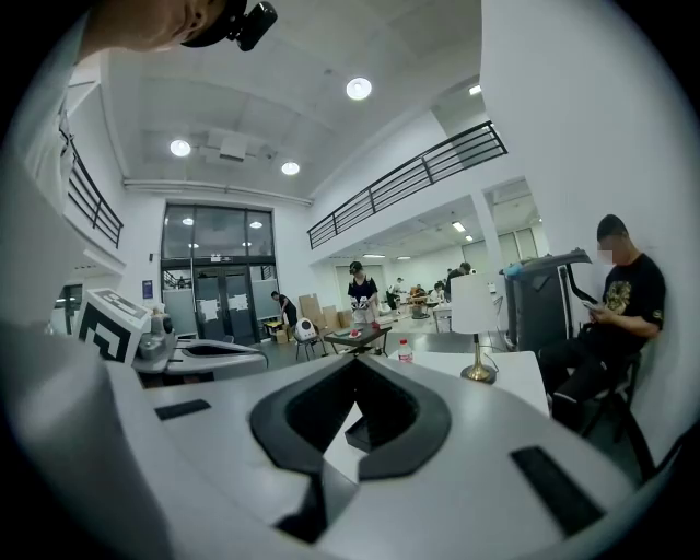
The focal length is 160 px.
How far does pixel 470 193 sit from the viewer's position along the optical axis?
2235mm

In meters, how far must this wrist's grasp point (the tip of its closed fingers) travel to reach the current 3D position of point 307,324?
3.066

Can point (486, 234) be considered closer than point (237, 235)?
Yes

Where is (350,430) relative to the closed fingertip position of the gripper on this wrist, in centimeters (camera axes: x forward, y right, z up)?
(24.8, -0.1, -35.6)

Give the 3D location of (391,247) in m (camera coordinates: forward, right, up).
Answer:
(5.530, 1.284, 1.076)

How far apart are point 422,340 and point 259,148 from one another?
634.7 centimetres

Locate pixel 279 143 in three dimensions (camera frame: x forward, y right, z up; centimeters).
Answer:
(378.0, -215.2, 393.7)

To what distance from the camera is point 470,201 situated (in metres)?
2.587

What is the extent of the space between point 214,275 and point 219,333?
167.2 cm

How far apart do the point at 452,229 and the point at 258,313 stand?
6.356 m

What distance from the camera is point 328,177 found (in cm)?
478.4

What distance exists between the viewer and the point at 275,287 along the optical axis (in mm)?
5202

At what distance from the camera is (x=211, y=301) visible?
383.3 cm

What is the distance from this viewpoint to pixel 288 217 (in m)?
5.508

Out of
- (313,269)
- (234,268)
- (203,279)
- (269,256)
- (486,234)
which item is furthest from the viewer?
(313,269)

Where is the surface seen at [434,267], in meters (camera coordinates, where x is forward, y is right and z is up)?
(5.680, 2.965, 0.427)

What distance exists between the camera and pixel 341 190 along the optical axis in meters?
4.689

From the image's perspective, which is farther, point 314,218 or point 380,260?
point 380,260

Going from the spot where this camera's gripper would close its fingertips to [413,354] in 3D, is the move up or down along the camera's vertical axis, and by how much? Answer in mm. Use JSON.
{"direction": "down", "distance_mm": 353}

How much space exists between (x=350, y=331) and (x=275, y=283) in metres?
4.246

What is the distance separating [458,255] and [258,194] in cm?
699.8

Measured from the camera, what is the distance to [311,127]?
11.568ft

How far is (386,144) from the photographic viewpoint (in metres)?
3.500

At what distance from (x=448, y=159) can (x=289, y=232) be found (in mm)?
5094

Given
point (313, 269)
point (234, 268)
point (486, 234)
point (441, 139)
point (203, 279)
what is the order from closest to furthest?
point (486, 234)
point (441, 139)
point (203, 279)
point (234, 268)
point (313, 269)

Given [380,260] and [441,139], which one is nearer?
[441,139]

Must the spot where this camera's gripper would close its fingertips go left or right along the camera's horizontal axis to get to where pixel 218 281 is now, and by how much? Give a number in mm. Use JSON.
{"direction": "left", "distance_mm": 3919}
